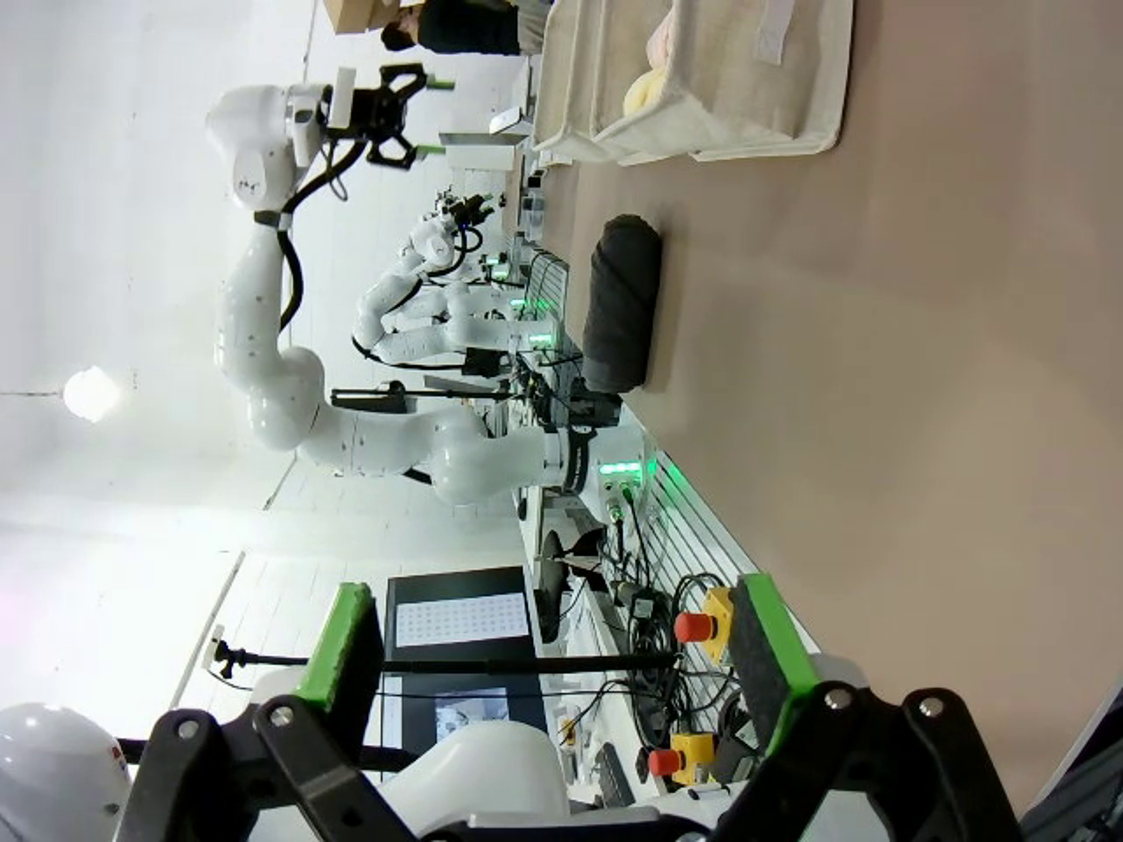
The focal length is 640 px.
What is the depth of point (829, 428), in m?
0.398
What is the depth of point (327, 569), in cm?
393.0
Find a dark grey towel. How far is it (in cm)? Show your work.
Position in the image: (629, 249)
Edge pixels: (612, 391), (631, 216)
Apparent span = √((631 − 612)² + (391 − 216)²) = 176 px
Actual span ≈ 21.0 cm
Depth = focal length × actual span ÷ apparent span = 640 × 21.0 ÷ 176 = 76.4 cm
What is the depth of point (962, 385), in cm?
28.0
